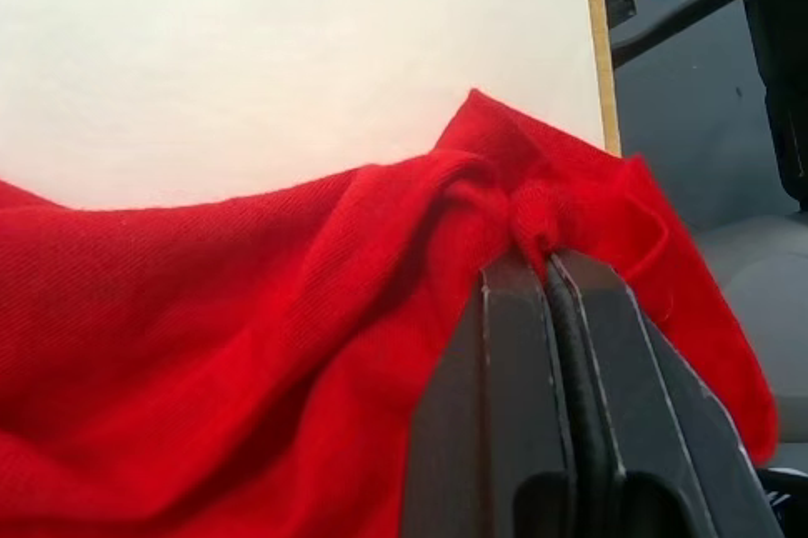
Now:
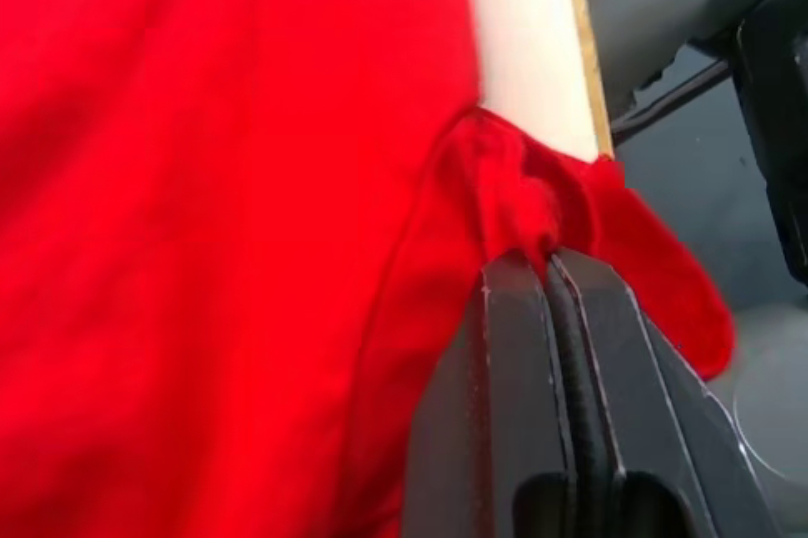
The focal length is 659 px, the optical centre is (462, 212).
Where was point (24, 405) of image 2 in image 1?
out of view
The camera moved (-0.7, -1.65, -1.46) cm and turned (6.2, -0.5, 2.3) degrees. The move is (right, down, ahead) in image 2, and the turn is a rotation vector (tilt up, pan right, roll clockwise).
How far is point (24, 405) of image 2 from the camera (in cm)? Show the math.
In image 1: out of view, so can't triangulate
Depth by eye ≈ 9.9 cm
